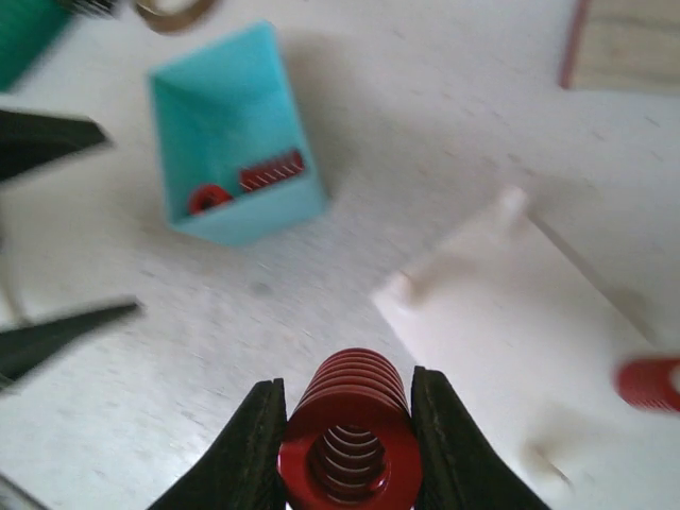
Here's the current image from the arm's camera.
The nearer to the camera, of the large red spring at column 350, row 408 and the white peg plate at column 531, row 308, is the large red spring.
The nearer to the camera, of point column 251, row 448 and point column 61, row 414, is point column 251, row 448.
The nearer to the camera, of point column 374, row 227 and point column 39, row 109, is point column 374, row 227.
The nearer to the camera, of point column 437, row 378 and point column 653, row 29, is point column 437, row 378.
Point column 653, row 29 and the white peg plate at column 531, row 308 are 22.7 cm apart.
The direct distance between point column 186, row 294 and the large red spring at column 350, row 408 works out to 28.4 cm.
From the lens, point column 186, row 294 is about 34.2 cm away.
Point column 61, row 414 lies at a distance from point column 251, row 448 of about 36.8 cm.
